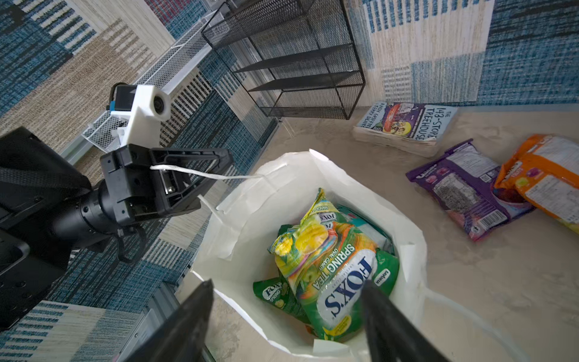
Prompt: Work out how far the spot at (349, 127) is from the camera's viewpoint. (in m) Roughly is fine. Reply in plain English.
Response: Measured from the camera, the spot at (349, 127) is 0.62 m away.

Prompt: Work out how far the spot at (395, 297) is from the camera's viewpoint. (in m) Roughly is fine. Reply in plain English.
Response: Measured from the camera, the spot at (395, 297) is 0.17 m away.

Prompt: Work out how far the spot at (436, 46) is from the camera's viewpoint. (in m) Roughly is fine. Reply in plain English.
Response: Measured from the camera, the spot at (436, 46) is 0.43 m away.

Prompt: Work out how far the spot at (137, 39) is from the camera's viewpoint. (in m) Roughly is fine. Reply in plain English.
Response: Measured from the camera, the spot at (137, 39) is 0.52 m away.

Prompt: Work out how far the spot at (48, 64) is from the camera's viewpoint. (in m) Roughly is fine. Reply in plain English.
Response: Measured from the camera, the spot at (48, 64) is 0.42 m away.

